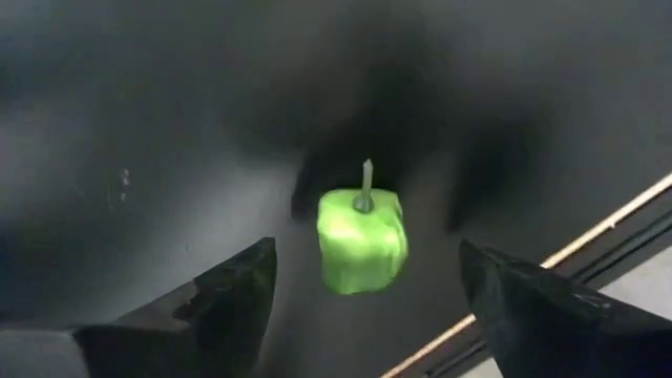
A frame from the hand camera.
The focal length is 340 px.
depth check: pixel (161, 192) vs the green pepper at (362, 240), which is farther
A: pixel (161, 192)
B: the green pepper at (362, 240)
Answer: A
How much distance lies between the green pepper at (362, 240) and pixel (653, 181), point to point?
A: 10 centimetres
B: 3 centimetres
C: 4 centimetres
D: 7 centimetres
Answer: A
Could you check which is nearer to the camera, pixel (625, 27) or pixel (456, 299)?
A: pixel (456, 299)
B: pixel (625, 27)
Answer: B
Pixel (299, 194) is less than 9 centimetres from camera, true?
A: Yes
B: No
Answer: B
How far into the scene is pixel (555, 159), counting from the camera?
A: 11 centimetres
B: 1 centimetre
C: 3 centimetres
D: 6 centimetres
Answer: A
